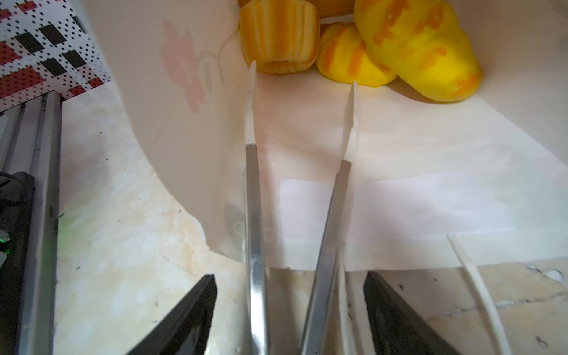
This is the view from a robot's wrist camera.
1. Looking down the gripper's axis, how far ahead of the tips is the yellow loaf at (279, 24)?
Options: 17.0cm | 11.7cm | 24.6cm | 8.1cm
17.0cm
